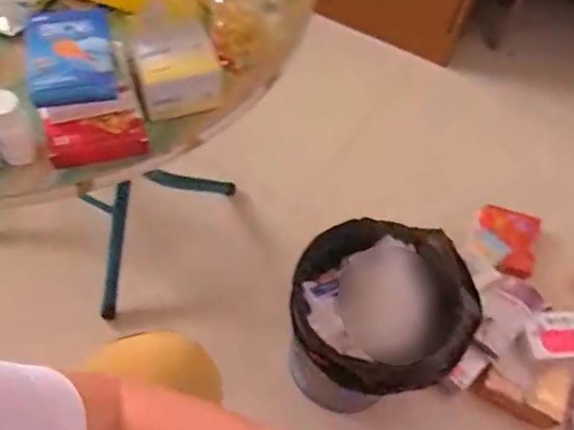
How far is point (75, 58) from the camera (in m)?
0.469
